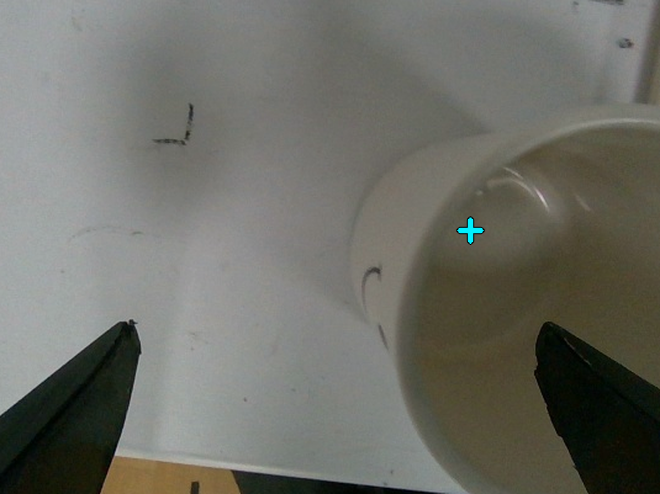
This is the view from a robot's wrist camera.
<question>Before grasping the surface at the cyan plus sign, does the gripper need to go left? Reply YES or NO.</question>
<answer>NO</answer>
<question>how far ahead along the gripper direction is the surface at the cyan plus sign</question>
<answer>approx. 7.9 cm</answer>
